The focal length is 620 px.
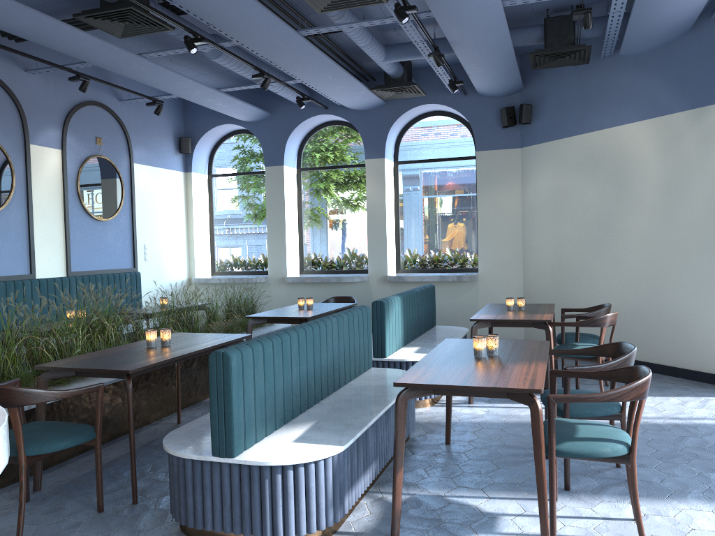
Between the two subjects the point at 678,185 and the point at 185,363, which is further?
the point at 678,185

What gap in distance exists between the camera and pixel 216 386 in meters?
2.88

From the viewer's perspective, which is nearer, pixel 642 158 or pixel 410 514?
pixel 410 514

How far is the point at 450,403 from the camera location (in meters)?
4.35

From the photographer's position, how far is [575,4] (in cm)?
650

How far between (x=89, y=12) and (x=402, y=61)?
3.45m

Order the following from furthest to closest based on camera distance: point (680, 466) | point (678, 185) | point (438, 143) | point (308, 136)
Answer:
point (308, 136)
point (438, 143)
point (678, 185)
point (680, 466)

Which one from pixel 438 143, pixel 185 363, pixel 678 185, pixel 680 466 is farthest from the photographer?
pixel 438 143

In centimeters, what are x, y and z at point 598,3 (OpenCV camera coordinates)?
(252, -277, 648)

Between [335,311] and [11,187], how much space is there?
3.80 metres

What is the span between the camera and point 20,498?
3.08 m

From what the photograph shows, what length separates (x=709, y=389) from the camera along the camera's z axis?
18.9 ft

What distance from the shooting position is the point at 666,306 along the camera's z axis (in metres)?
6.41

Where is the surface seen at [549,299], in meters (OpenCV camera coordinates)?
(2.45, 0.41, 7.92)

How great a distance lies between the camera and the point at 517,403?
545 cm

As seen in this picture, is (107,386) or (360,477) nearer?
(360,477)

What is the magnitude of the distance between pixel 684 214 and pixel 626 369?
372 centimetres

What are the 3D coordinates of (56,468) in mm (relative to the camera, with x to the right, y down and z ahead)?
(-1993, 1331, 4106)

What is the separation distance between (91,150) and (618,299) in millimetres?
6679

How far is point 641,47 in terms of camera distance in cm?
636

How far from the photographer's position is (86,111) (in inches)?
309

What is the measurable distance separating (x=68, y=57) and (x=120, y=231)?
2268mm

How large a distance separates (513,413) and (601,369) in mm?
1775
